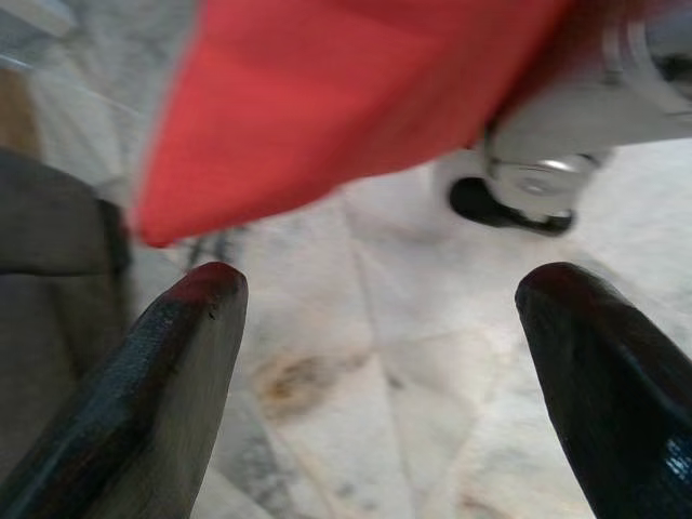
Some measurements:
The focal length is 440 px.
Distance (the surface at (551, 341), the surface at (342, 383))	647 mm
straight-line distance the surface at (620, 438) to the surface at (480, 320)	594 mm
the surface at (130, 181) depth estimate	840 mm
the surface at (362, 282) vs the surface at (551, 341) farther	the surface at (362, 282)
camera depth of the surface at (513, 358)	624 mm
